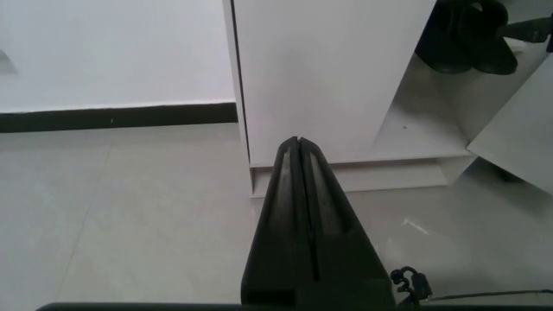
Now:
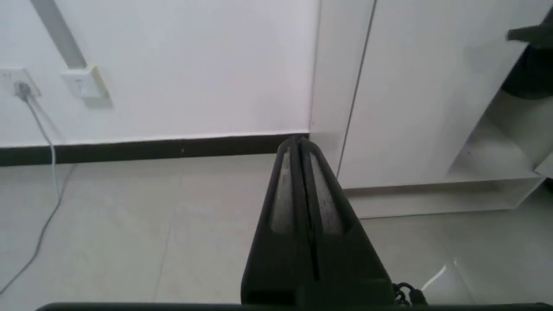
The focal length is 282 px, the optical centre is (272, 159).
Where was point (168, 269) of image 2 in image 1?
[77, 245]
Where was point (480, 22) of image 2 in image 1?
out of view
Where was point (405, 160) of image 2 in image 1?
[316, 136]
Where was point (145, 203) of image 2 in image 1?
[64, 177]
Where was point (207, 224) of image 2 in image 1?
[125, 199]
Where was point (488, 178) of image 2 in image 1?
[417, 155]
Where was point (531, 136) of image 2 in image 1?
[468, 109]
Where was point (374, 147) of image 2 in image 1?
[275, 123]
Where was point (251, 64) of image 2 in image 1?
[160, 25]
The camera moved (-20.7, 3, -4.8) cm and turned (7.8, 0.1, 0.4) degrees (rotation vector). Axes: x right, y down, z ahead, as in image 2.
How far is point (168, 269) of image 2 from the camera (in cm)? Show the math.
Same point in image 1: (77, 245)
Lens distortion: small
Without the rotation = (77, 245) rotated by (-7.8, -0.1, -0.4) degrees = (67, 291)
Parallax in x = 67 - 168 = -101 px
Pixels from centre = 67 - 272 = -205 px
Depth = (focal length · move right - pixels from centre · move ahead) / parallax = (282 · (-20.7) - (-205) · (-4.8)) / (-101) = (-5837.4 - 984) / (-101) = -6821.4 / (-101) = 67.5 cm
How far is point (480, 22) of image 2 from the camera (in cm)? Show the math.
Same point in image 1: out of view, so can't triangulate
Depth ≈ 42.3 cm
